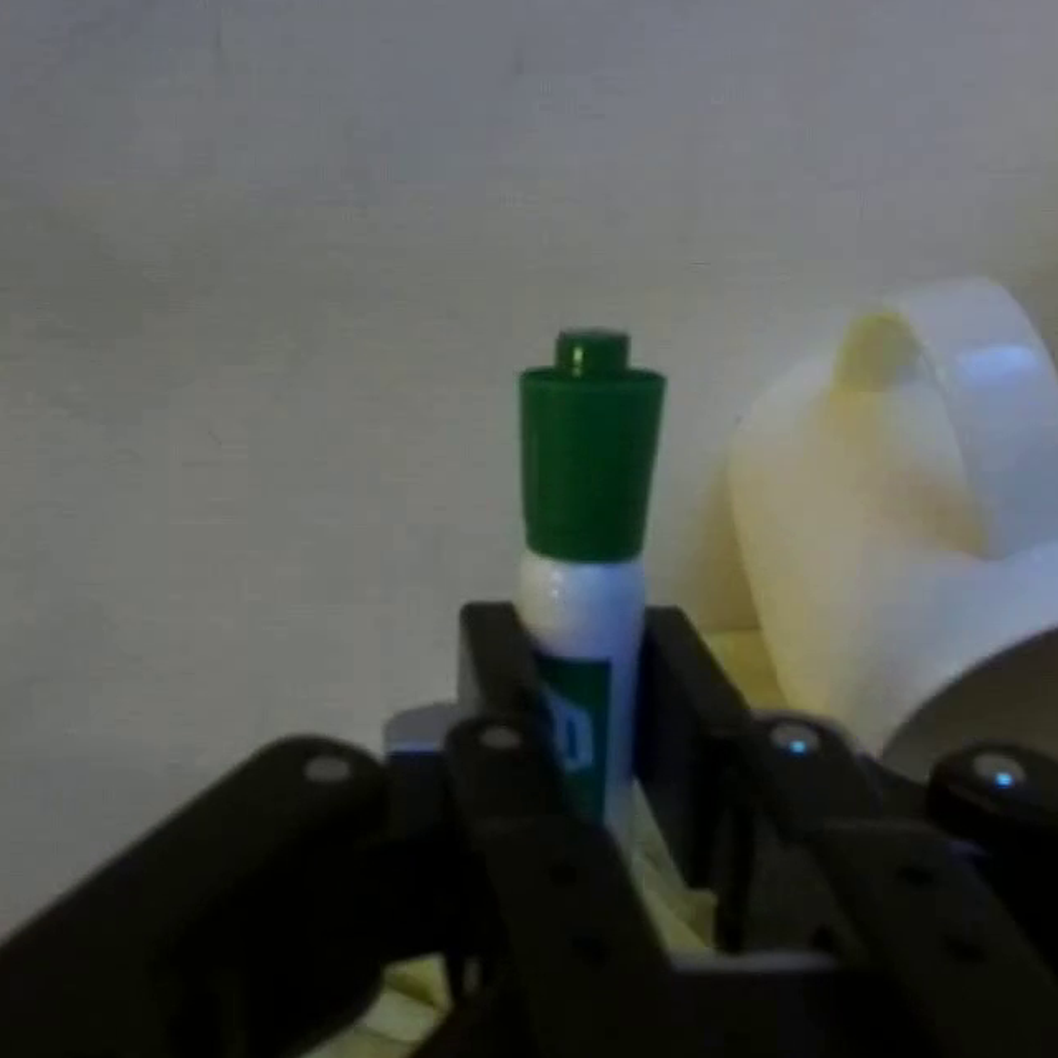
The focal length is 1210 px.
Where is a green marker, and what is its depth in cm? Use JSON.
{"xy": [592, 400], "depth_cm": 14.7}
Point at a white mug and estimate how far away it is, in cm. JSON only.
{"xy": [996, 604], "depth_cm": 19.2}
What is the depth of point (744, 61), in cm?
23.9
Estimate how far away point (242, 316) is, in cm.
26.4
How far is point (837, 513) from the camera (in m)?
0.237
